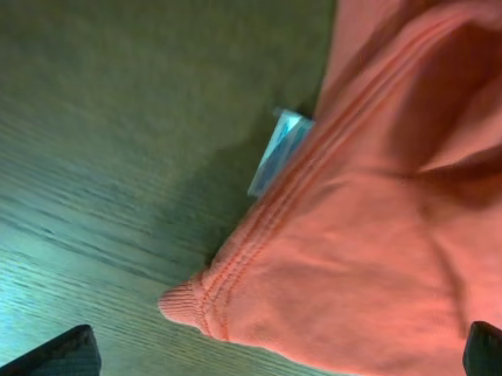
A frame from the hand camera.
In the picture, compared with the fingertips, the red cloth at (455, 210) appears higher.
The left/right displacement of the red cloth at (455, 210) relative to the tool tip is 7.0 cm to the right.
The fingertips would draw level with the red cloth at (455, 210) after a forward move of 6.8 cm.
